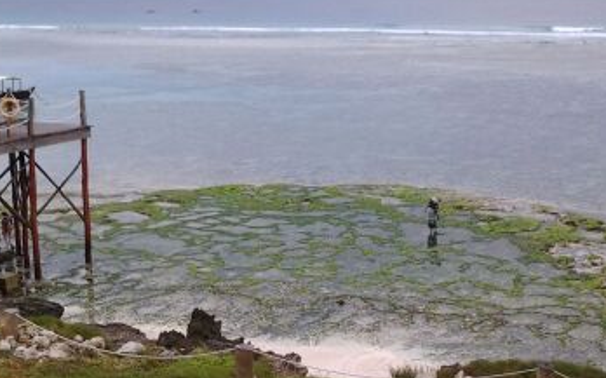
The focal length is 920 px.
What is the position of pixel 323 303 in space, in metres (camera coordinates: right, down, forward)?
(0.46, 2.56, 20.57)

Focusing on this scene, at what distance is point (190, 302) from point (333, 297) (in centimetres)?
321

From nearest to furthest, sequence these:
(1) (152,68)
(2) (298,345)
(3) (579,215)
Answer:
(2) (298,345)
(3) (579,215)
(1) (152,68)

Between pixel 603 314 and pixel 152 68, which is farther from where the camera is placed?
pixel 152 68

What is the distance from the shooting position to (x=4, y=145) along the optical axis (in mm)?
22344

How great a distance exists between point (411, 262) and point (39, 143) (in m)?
9.89

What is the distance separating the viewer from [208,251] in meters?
25.2

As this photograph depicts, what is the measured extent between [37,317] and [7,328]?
2055 mm

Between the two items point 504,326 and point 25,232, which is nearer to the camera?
point 504,326

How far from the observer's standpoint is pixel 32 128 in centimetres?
2299

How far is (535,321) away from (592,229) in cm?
834

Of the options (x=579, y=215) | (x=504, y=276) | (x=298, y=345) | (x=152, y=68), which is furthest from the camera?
(x=152, y=68)

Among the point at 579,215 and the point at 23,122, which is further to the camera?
the point at 579,215

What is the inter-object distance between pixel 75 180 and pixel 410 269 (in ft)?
55.8

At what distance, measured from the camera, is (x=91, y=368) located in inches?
496

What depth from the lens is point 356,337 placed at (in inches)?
726

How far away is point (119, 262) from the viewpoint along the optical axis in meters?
24.5

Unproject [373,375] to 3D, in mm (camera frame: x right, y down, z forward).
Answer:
(1223, 3206, 15858)

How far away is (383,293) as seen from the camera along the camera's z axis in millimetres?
21223

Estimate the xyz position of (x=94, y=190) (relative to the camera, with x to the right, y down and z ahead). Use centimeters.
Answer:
(-755, 5, 3401)

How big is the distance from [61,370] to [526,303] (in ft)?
36.9

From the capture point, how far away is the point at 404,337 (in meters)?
18.3

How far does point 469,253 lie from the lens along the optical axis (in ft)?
79.7
